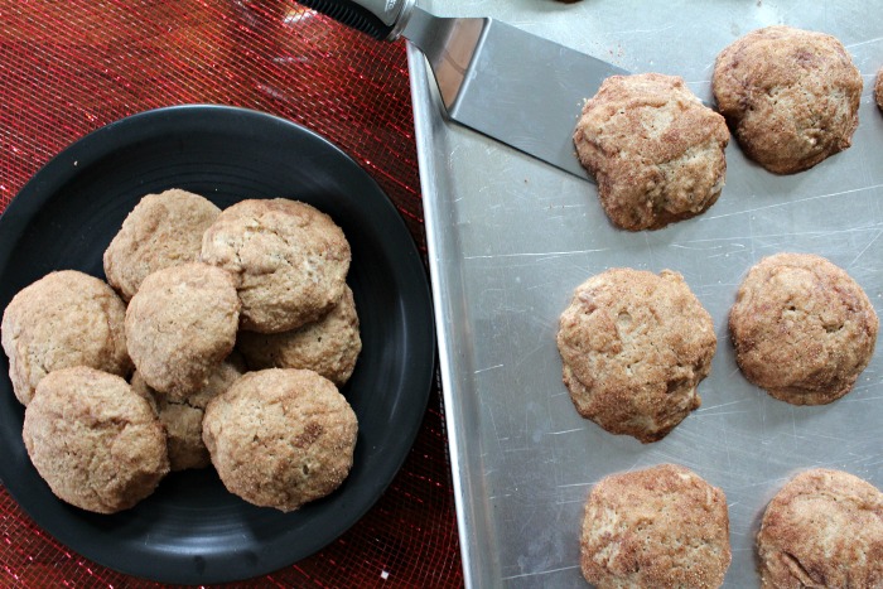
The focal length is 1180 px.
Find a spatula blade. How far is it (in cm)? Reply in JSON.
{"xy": [521, 87], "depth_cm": 53.7}
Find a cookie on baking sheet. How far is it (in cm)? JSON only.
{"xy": [636, 351], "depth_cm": 51.5}
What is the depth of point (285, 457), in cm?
50.3
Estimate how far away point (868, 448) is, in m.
0.536
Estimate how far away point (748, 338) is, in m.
0.525
